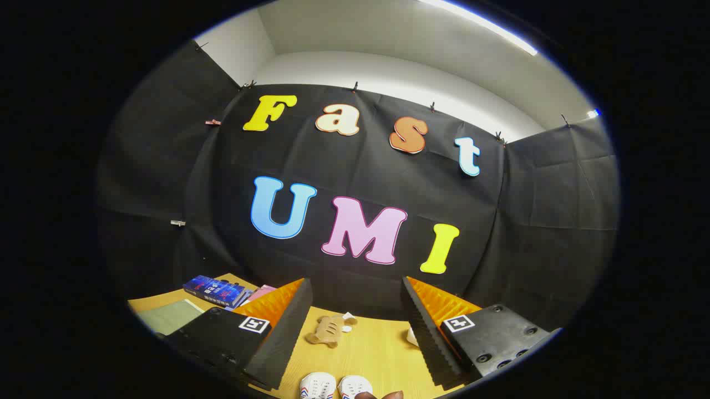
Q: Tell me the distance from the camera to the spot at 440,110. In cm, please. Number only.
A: 96.6
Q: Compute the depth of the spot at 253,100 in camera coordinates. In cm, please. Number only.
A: 90.2
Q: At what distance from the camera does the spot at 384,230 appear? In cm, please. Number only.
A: 83.7
